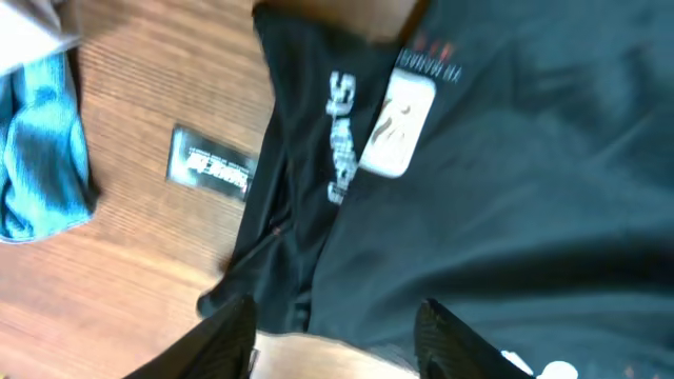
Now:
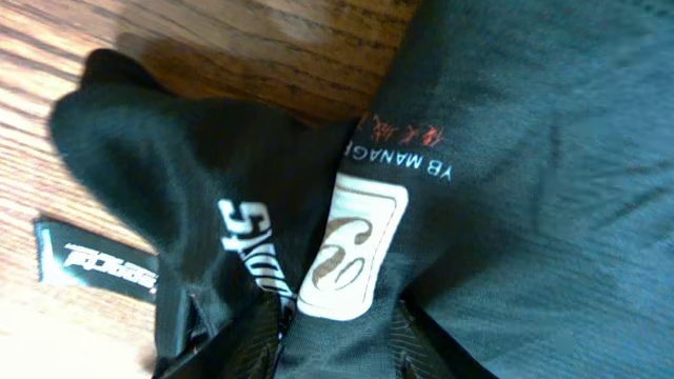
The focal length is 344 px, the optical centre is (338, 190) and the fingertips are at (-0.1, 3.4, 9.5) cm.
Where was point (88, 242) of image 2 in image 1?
[205, 147]
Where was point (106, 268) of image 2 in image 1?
[212, 171]
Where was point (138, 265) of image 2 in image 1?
[237, 165]
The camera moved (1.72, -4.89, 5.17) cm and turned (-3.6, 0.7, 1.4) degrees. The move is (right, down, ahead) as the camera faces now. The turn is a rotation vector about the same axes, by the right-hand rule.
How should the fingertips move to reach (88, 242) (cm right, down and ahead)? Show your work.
Match in image 1: (205, 147)
Lens distortion: small
With the camera's turn undone = (205, 147) rotated by (3.6, -0.7, -1.4) degrees = (198, 128)
Shift in y = 128 - 242 = -114 px
Pixels from centre = 128 - 190 = -62 px
Depth = (focal length · move down - pixels from centre · move ahead) / shift = (344 · (-4.89) - (-62) · 5.17) / (-114) = (-1682.16 - (-320.54)) / (-114) = -1361.62 / (-114) = 11.9 cm
Right of the camera ≈ -8.8 cm
Down from the camera ≈ 1.8 cm
From the fingertips = (right, down, depth) - fingertips = (-8.8, 1.8, 11.9) - (-0.1, 3.4, 9.5) = (-8.7, -1.6, 2.4) cm
Would closing now pinch that exact spot? no
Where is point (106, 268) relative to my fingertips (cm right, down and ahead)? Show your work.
Match in image 1: (212, 171)
Lens distortion: small
With the camera's turn undone = (212, 171) rotated by (3.6, -0.7, -1.4) degrees = (206, 152)
Shift in y = 152 - 268 = -116 px
Pixels from centre = 152 - 190 = -38 px
Depth = (focal length · move down - pixels from centre · move ahead) / shift = (344 · (-4.89) - (-38) · 5.17) / (-116) = (-1682.16 - (-196.46)) / (-116) = -1485.7 / (-116) = 12.8 cm
Right of the camera = (x - centre x) · depth / focal length = (106 - 338) · 12.8 / 344 = -8.6 cm
Down from the camera = (y - centre y) · depth / focal length = (268 - 190) · 12.8 / 344 = 2.9 cm
From the fingertips = (right, down, depth) - fingertips = (-8.6, 2.9, 12.8) - (-0.1, 3.4, 9.5) = (-8.5, -0.5, 3.3) cm
Would closing now pinch that exact spot? no
